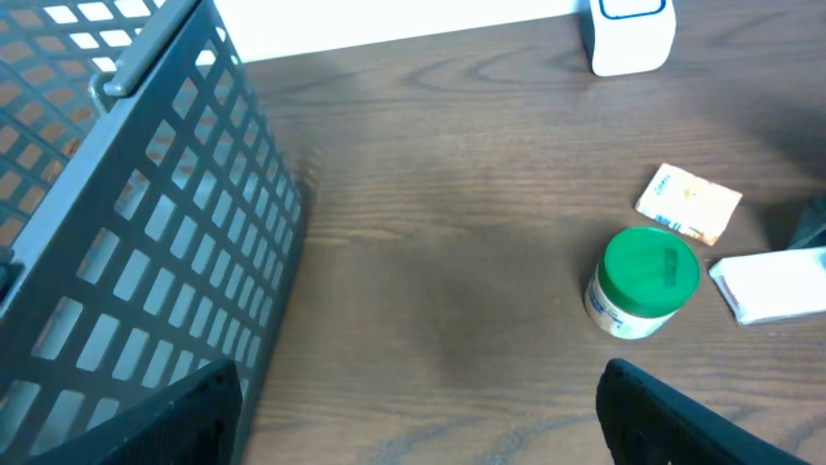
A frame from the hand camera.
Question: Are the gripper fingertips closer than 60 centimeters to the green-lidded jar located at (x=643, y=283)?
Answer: Yep.

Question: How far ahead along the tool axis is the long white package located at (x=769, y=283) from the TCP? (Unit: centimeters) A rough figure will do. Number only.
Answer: 22

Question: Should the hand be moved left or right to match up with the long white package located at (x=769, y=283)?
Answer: right

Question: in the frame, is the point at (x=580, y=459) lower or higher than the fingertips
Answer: Lower.

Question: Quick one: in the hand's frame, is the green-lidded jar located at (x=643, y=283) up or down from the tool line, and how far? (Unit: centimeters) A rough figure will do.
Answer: down 9

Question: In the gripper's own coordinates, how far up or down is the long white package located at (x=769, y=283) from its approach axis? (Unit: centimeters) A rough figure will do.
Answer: down 12

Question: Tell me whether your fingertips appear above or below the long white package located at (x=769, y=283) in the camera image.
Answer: Below.

